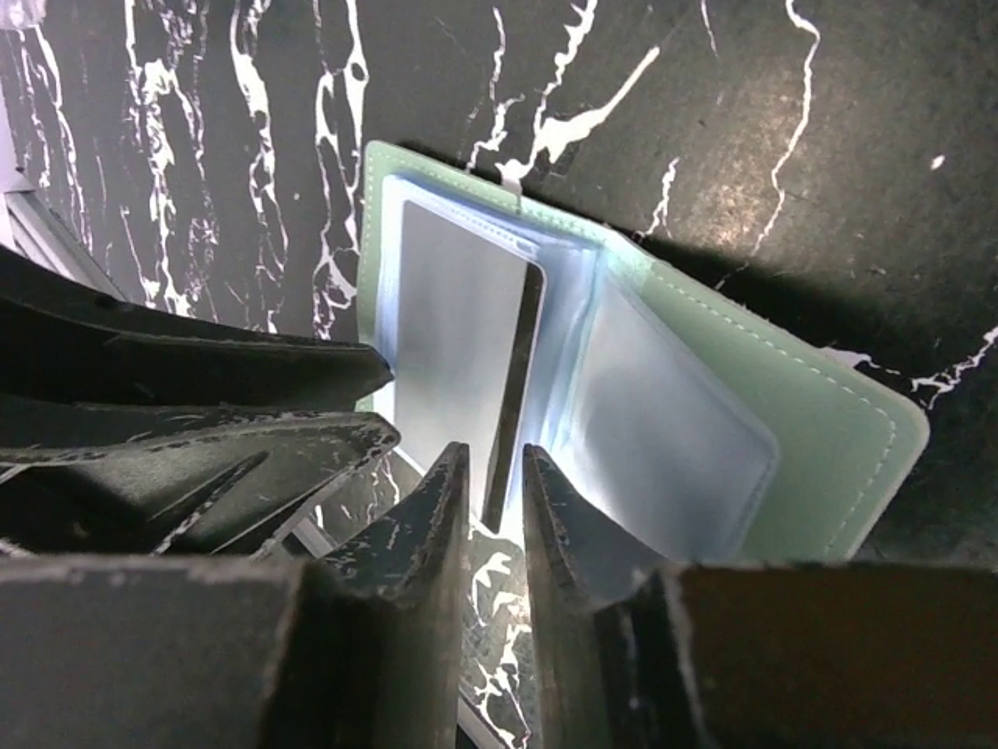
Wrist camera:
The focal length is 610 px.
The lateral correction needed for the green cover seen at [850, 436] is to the right.
